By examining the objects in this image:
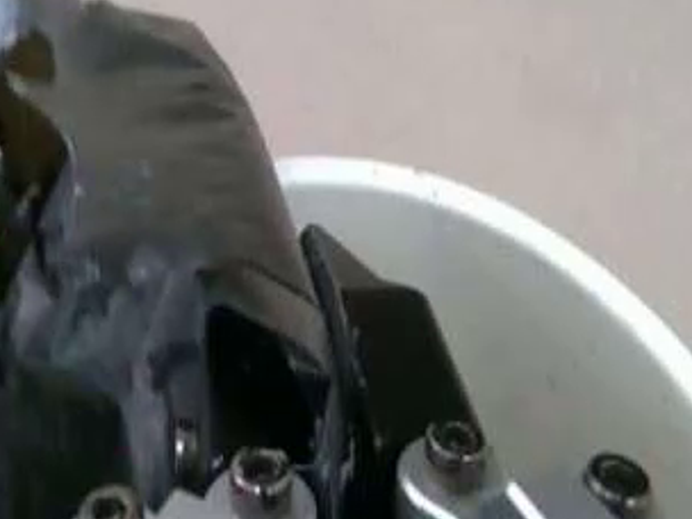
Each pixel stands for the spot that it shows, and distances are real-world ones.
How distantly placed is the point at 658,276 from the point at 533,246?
21.0cm

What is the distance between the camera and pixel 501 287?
291mm

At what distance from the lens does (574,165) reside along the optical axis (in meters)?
0.435

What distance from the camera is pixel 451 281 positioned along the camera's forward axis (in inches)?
11.78

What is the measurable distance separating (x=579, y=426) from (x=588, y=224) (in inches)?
7.26

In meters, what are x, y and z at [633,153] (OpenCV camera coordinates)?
(0.149, -0.042, 0.422)

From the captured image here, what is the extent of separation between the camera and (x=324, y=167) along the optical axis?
291mm

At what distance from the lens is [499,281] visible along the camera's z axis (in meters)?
0.290

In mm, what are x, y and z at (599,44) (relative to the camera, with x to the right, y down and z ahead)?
(124, -81, 396)

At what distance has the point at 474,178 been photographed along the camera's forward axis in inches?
18.02

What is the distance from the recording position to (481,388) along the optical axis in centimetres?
31.2

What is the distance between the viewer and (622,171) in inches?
16.89

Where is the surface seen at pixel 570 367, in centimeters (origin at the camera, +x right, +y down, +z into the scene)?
(7.9, 2.9, 28.3)

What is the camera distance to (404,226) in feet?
0.966

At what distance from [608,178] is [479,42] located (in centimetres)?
9.2

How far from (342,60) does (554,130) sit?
120 millimetres

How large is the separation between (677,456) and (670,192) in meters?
0.198

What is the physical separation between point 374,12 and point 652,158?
15.7cm
